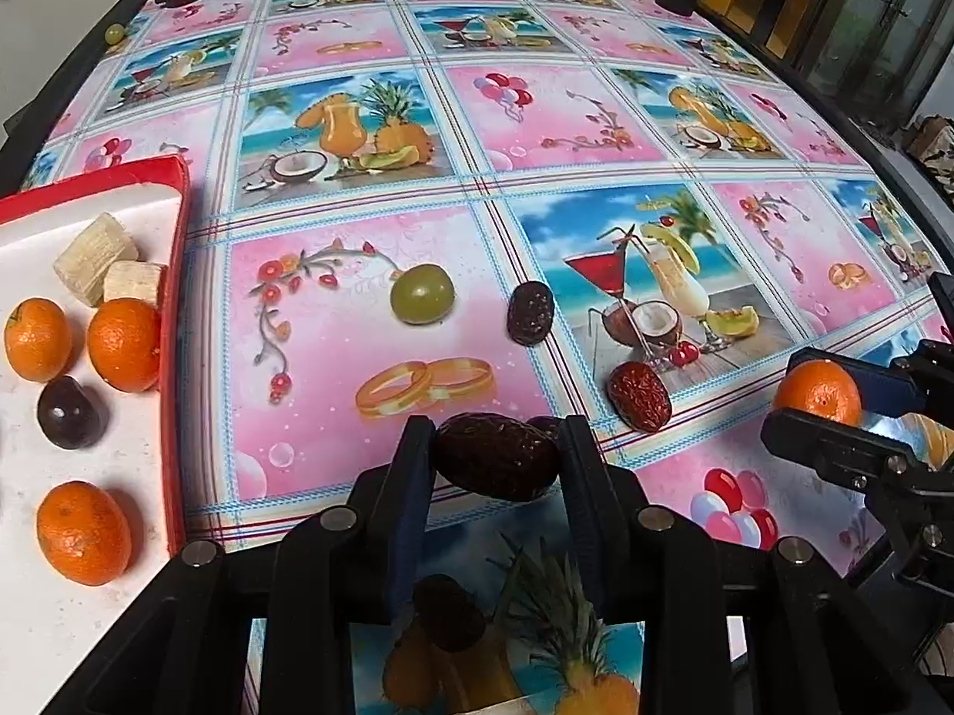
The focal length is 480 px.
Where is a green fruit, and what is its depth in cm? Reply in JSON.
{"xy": [423, 293], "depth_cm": 18.6}
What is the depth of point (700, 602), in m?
0.057
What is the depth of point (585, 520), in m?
0.085
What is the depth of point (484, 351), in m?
0.195
